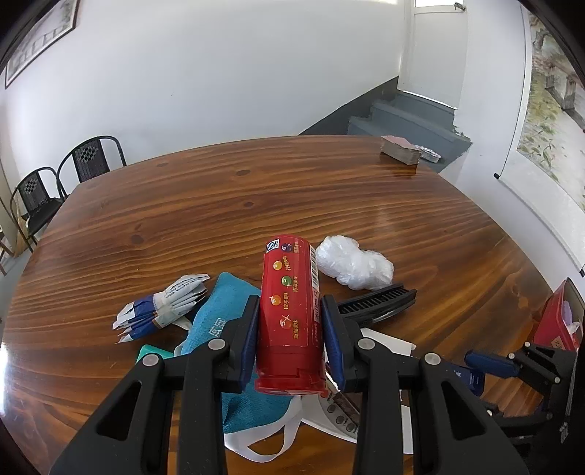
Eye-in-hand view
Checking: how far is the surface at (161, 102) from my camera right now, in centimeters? roughly 119.9 cm
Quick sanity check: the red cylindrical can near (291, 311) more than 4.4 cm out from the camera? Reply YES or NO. YES
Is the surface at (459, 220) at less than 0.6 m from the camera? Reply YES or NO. YES
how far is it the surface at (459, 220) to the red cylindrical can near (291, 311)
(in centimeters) roughly 39.1 cm
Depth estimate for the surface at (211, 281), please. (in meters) roughly 0.222 m
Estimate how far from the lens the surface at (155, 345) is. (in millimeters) roughly 163 mm
